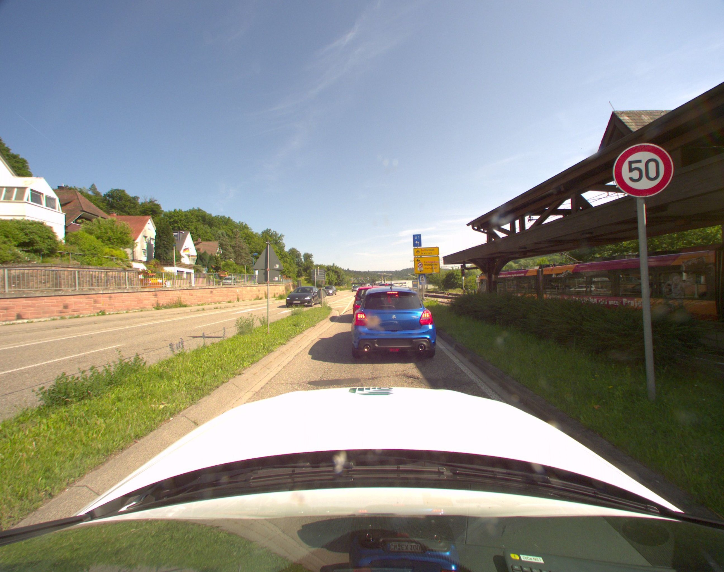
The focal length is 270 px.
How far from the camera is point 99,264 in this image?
2194 centimetres

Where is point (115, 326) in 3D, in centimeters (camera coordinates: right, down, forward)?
(-1002, 167, 1081)

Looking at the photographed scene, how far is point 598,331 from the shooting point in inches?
179

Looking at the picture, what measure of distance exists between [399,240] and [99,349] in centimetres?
1623

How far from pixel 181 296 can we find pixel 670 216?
23.6m

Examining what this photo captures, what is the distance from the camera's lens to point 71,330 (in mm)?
10109

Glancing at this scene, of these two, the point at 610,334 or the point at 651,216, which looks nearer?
the point at 610,334

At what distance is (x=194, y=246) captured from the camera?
76611 mm

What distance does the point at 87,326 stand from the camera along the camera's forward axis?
433 inches

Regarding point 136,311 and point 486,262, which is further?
point 136,311

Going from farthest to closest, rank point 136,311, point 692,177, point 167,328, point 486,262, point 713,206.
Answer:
point 136,311
point 486,262
point 167,328
point 713,206
point 692,177

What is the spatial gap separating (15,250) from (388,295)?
78.1 ft

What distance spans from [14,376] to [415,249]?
17.9 meters

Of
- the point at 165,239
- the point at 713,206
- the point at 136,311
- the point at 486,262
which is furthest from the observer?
the point at 165,239

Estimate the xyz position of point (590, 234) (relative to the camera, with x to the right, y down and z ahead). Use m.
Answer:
(5.86, -1.28, 7.09)

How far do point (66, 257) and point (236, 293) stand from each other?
11237 millimetres

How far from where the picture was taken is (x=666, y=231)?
6827 mm

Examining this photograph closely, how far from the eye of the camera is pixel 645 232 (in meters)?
7.15

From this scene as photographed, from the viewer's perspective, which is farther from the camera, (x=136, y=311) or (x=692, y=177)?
(x=136, y=311)

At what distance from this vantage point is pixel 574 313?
17.9 feet

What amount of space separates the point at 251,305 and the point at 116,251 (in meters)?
14.4

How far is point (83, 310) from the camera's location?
44.0ft

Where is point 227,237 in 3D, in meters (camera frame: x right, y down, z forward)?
(-38.04, -12.48, 73.72)
